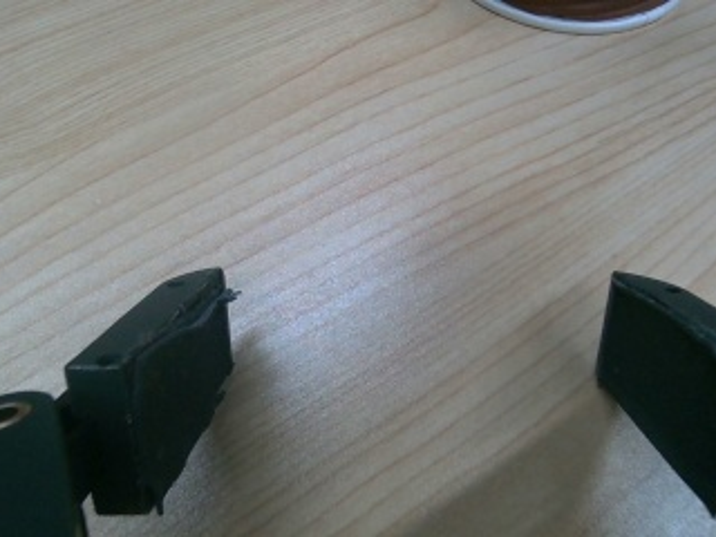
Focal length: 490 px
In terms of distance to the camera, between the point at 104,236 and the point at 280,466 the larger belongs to the point at 104,236.
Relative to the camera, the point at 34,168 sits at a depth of 129 mm.
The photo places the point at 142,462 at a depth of 63 mm.
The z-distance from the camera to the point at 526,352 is 104 mm.
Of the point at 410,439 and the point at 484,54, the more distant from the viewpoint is the point at 484,54.
